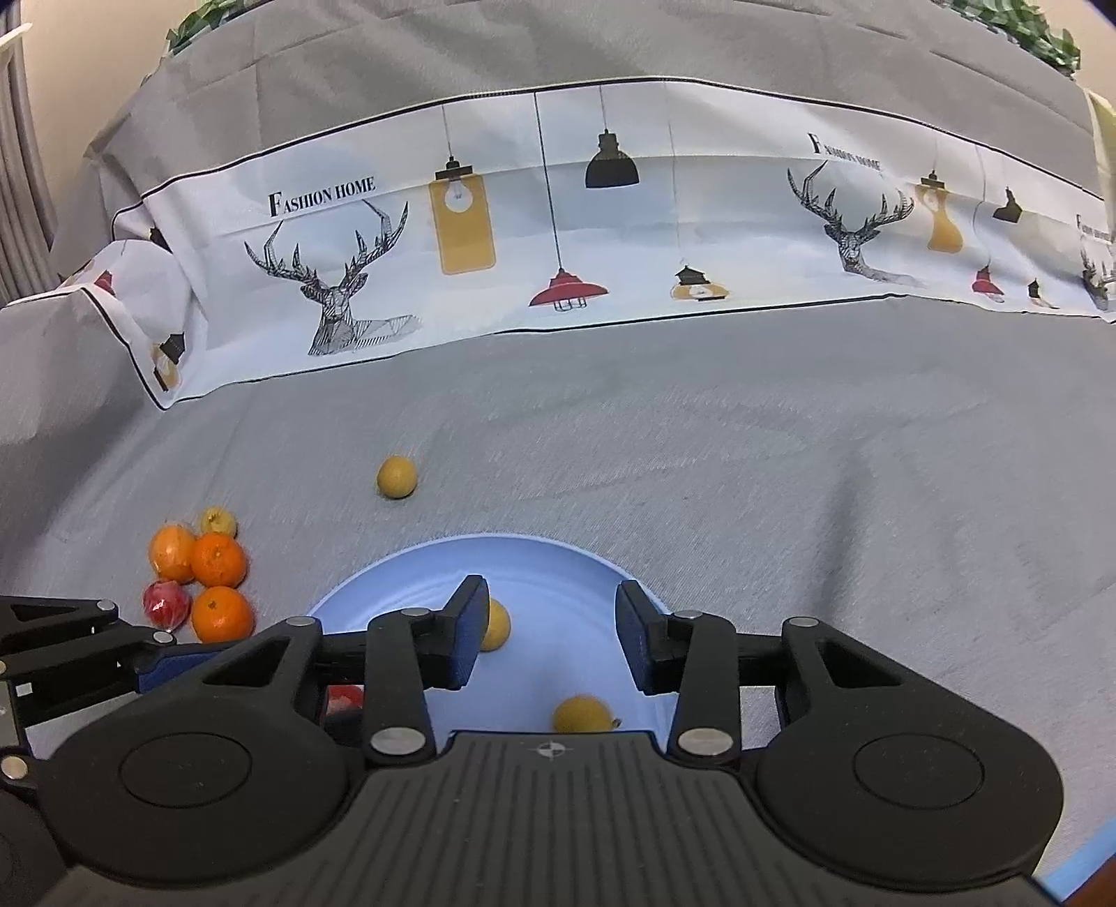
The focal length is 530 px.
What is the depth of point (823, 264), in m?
0.538
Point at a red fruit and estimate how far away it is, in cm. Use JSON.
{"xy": [164, 599], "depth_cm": 24.9}
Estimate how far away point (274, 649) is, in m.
0.081
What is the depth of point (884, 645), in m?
0.220
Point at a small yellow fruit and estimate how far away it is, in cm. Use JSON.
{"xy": [397, 476], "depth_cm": 33.3}
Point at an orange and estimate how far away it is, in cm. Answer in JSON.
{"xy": [222, 615], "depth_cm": 24.1}
